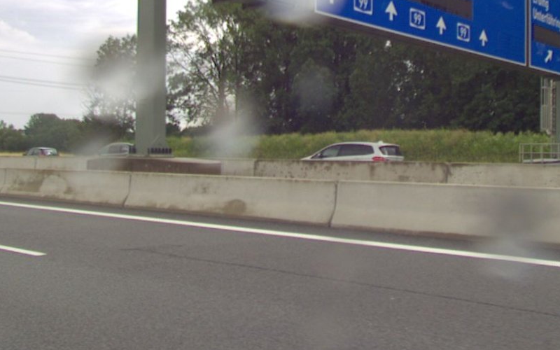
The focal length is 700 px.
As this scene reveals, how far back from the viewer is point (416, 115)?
257 ft

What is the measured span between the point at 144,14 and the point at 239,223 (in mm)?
8152

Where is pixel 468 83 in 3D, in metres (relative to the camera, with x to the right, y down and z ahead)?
(20.21, -9.52, 74.33)

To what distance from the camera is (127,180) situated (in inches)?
644

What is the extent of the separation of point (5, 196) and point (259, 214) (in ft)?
32.3

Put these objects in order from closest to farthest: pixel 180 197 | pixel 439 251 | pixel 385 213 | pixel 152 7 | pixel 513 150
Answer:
pixel 439 251
pixel 385 213
pixel 180 197
pixel 152 7
pixel 513 150

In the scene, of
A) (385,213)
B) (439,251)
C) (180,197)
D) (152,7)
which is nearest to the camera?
(439,251)

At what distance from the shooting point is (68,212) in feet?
51.5

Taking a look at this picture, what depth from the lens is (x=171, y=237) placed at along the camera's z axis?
11171 millimetres

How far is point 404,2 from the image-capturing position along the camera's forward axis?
2524 centimetres

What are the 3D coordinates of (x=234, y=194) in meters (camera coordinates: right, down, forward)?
(-0.91, 0.36, 13.95)

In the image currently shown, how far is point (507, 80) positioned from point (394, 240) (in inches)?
2829

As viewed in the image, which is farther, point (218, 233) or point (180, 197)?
point (180, 197)

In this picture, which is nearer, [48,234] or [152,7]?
[48,234]

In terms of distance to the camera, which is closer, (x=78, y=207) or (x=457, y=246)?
(x=457, y=246)

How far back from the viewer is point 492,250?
384 inches

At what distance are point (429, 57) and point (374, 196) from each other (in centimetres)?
6968

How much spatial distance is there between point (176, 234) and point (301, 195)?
2.45m

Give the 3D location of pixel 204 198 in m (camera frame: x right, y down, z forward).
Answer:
(-1.58, 0.46, 14.56)

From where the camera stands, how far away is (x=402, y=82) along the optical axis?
79480 mm

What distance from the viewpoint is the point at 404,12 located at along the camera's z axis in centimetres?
2516

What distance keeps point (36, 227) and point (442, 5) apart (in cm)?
1946

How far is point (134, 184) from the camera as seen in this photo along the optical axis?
53.0ft
